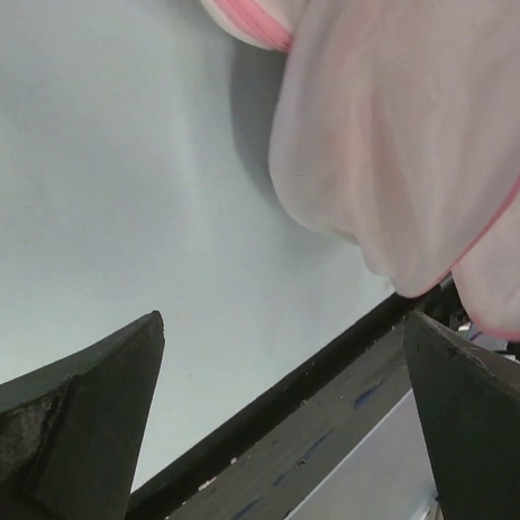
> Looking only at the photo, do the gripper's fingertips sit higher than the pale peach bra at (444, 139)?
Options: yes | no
no
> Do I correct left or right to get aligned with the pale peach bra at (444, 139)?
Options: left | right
right
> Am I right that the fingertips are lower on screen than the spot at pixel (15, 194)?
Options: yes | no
yes
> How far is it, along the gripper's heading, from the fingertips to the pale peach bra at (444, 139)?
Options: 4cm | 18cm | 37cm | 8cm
8cm
